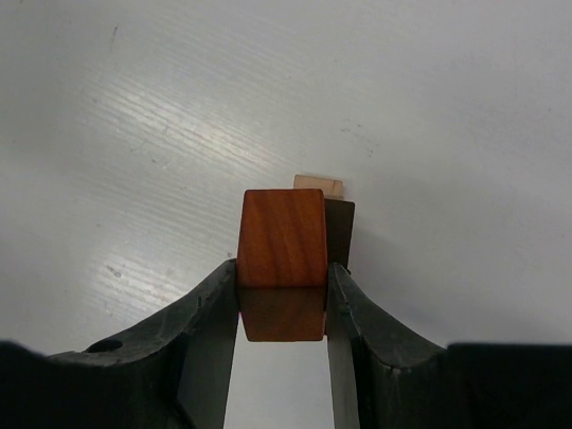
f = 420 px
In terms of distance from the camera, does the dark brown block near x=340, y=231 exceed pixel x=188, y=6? No
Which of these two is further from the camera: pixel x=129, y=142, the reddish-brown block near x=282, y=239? Pixel x=129, y=142, I'd say.
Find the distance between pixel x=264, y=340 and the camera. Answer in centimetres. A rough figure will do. 16cm from the camera.
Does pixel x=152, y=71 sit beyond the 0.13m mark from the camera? Yes
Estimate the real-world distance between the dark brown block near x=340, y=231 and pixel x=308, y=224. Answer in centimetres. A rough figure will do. Straight line: 4cm.
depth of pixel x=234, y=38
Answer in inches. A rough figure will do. Roughly 11in.
